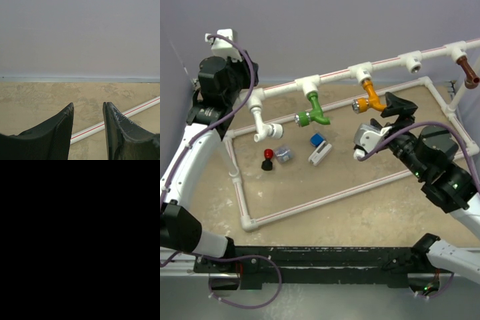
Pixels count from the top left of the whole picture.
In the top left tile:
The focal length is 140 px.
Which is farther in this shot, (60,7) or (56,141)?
(60,7)

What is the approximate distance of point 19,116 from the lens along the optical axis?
499 millimetres

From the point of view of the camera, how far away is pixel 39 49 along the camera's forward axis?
496 mm

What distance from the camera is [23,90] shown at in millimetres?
555

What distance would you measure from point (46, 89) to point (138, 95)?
37.4 cm

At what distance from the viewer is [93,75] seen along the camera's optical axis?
0.61 meters

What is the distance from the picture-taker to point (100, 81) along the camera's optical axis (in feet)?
1.99

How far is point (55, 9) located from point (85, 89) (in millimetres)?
305

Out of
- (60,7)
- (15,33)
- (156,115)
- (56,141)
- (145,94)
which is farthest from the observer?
(145,94)

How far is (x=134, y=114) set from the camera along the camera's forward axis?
1.724 feet

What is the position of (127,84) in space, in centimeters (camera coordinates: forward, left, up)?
(60.5, -20.6, -2.1)

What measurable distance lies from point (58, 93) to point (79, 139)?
0.19 meters

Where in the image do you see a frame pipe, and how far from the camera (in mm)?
(155, 100), 549 mm

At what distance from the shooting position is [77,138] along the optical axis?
448 mm

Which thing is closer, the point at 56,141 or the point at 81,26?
the point at 56,141

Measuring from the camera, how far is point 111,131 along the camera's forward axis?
0.10 meters

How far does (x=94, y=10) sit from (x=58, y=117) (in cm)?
35.9

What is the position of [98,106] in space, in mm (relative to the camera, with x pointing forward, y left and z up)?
(537, -71, -99)
